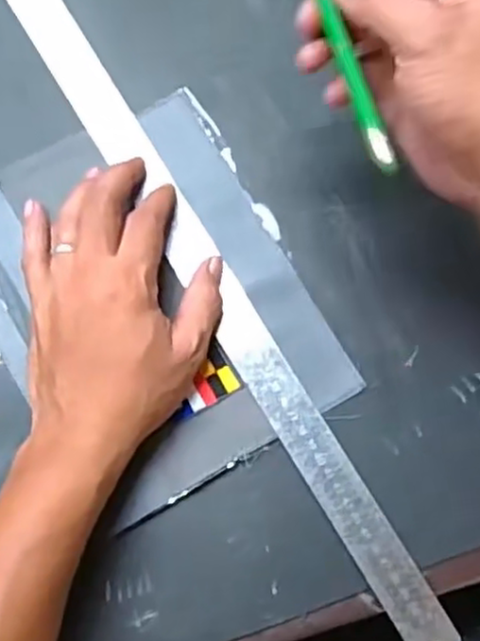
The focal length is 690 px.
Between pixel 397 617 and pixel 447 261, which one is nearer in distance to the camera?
pixel 397 617

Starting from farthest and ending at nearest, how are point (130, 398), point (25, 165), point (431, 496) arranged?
point (25, 165), point (431, 496), point (130, 398)

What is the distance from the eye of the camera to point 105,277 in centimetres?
37.2

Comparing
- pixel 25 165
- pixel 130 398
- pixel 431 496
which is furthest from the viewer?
pixel 25 165

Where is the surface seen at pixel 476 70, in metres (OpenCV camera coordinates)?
(0.099, -0.103, 0.299)

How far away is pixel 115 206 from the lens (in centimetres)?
39.5

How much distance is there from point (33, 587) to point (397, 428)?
21.9cm

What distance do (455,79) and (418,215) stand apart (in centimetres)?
13.2

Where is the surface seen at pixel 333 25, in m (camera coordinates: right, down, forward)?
(0.043, -0.134, 0.332)

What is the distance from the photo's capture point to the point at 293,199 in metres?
0.44

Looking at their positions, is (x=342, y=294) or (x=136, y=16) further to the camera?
(x=136, y=16)

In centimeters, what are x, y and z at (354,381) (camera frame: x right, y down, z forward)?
(6.8, 3.6, 40.9)

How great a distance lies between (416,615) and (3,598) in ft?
0.73

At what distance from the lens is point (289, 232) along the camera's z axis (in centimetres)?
43.0

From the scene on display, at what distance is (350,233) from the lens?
1.404 feet

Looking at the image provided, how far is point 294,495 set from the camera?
15.43 inches

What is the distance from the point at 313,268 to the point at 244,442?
11.4cm

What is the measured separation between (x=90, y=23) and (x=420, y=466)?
34.5cm

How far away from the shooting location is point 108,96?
0.45 m

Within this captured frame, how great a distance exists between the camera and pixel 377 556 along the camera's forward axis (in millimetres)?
382

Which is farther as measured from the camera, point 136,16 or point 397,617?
point 136,16

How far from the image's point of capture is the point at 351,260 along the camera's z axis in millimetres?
426

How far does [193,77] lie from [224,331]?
16.9 centimetres
